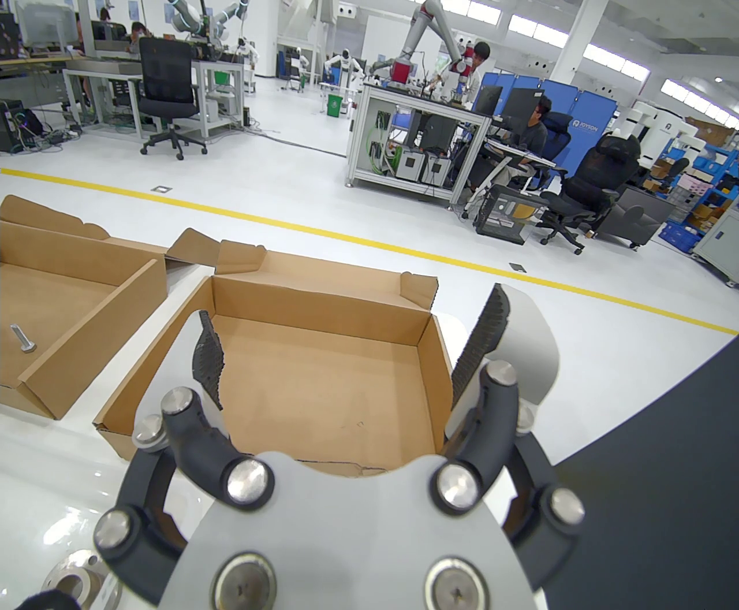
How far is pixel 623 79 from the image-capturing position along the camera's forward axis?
5054mm

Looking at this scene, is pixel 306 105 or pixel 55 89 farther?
pixel 306 105

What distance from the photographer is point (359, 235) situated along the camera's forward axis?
2.11 m

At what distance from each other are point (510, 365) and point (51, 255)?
23.63 inches

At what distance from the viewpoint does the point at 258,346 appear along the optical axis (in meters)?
0.38

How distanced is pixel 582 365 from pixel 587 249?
210.8cm

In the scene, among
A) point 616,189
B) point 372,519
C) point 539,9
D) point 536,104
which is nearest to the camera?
point 372,519

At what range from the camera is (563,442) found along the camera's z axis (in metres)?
1.17

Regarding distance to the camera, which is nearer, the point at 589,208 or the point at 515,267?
the point at 515,267

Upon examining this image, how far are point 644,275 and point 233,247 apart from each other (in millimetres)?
4080

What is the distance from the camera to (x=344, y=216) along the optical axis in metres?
2.30

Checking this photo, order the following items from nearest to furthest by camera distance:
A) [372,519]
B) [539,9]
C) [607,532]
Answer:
[372,519] → [607,532] → [539,9]

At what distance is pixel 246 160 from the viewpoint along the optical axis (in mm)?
2859

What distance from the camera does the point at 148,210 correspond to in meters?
1.90

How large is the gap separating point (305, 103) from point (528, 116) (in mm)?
4814

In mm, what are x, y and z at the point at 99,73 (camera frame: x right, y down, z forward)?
(-2524, -2253, 2558)

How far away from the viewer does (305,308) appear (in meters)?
0.40

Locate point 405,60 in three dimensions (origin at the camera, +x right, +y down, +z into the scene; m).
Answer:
(0.508, -2.240, 2.507)

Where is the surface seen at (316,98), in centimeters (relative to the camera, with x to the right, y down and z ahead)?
(-81.2, -445.3, 607.6)

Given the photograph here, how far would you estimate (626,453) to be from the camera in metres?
0.59

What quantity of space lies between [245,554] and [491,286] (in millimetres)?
2150

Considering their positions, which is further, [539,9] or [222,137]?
[539,9]

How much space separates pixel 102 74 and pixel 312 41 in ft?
16.45
